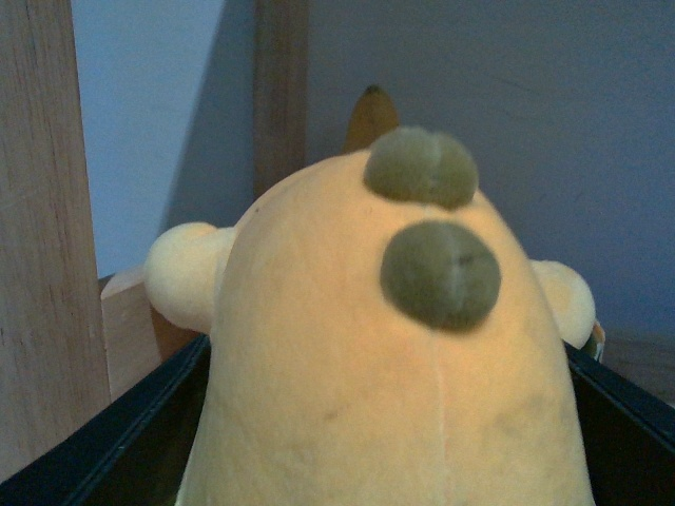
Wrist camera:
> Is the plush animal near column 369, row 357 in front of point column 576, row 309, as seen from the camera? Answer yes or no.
Yes
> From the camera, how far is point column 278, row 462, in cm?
6.5 centimetres
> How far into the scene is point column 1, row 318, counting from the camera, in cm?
12.9 centimetres
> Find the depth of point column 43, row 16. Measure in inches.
5.0 inches
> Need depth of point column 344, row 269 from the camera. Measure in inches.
2.8 inches
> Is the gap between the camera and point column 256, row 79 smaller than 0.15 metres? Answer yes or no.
No
